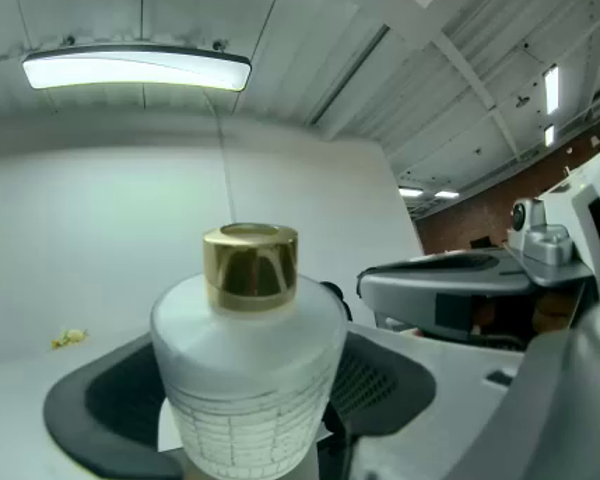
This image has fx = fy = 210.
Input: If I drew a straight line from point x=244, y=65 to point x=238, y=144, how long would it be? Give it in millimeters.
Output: 627
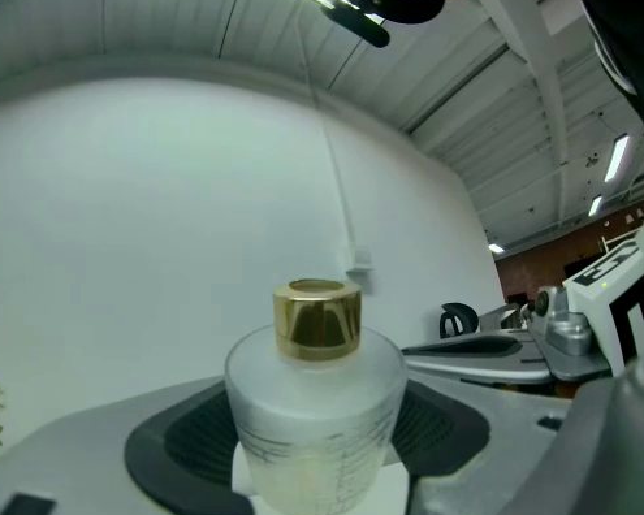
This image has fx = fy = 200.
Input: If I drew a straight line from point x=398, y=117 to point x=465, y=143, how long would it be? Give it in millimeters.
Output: 805
